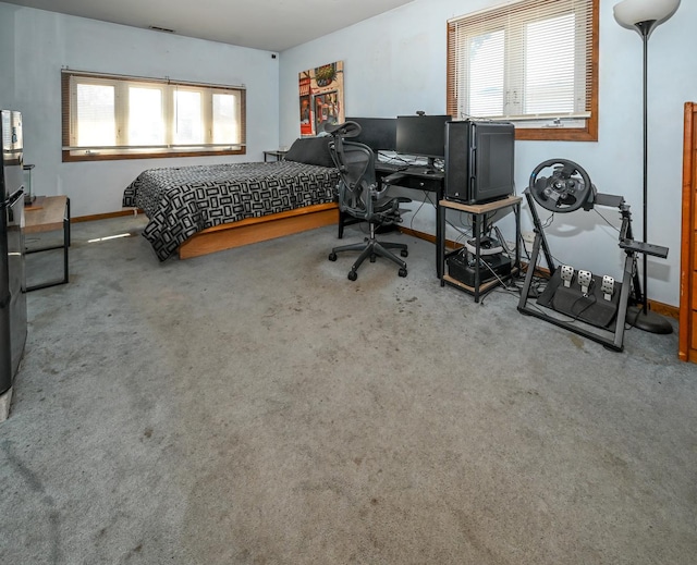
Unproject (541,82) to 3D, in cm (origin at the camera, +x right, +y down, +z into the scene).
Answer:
(147, -152, 307)

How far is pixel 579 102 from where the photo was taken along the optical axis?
2.83m

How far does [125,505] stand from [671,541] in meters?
1.57

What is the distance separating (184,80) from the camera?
553cm

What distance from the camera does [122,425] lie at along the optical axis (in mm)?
1591

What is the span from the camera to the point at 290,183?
420 cm

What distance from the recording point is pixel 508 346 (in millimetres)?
2186

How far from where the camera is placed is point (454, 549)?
1.10 meters

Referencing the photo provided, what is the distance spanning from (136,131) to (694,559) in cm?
625

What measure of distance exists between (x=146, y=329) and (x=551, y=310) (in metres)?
2.50

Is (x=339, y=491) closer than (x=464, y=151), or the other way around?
(x=339, y=491)

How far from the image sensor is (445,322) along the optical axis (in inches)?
97.0

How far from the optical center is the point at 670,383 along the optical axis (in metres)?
1.84

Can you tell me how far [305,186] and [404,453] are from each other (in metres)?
3.38

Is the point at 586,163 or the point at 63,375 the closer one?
the point at 63,375

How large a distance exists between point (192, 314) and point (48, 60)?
4098 millimetres

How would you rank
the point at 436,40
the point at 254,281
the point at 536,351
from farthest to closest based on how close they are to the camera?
the point at 436,40, the point at 254,281, the point at 536,351

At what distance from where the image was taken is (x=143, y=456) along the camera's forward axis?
4.69ft

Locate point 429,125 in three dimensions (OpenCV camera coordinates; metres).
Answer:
(0.72, -1.39, 3.57)

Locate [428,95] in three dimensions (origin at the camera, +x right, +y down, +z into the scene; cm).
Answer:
(78, -184, 396)

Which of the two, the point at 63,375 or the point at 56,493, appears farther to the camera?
the point at 63,375

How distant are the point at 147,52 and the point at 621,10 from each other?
5264mm

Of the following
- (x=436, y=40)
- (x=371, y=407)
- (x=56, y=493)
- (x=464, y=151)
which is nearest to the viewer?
(x=56, y=493)
